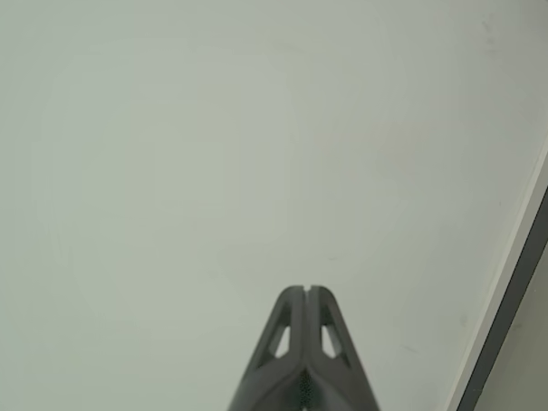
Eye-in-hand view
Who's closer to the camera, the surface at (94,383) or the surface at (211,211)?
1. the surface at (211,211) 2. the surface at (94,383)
1
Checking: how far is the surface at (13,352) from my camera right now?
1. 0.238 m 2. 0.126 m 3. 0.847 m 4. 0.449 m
3
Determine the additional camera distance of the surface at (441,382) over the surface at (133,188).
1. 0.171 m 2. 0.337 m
1
